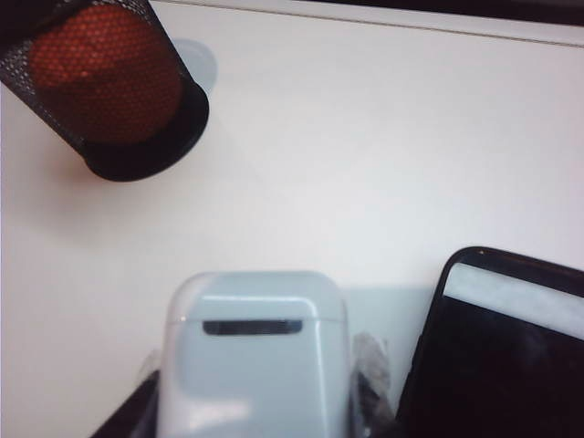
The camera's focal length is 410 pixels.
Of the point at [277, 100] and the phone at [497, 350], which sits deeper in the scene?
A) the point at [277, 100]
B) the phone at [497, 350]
A
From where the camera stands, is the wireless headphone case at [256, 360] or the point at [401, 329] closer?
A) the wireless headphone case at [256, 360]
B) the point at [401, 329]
A
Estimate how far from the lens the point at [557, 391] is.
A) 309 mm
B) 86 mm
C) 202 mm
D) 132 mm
D
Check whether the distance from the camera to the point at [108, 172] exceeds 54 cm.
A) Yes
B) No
B
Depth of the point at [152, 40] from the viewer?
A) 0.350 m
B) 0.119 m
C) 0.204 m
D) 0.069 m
C
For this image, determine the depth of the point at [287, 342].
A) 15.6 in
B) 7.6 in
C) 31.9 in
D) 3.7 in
D
